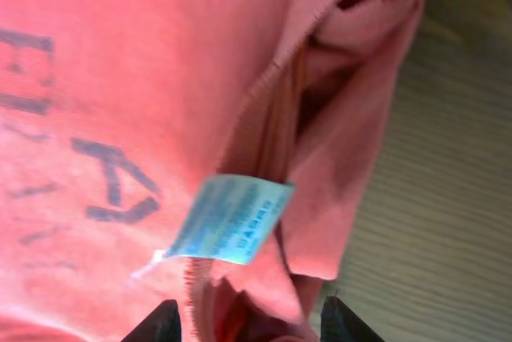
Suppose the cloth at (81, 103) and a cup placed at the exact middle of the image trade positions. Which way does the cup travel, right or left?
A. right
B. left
B.
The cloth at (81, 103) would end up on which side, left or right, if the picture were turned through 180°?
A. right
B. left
A.
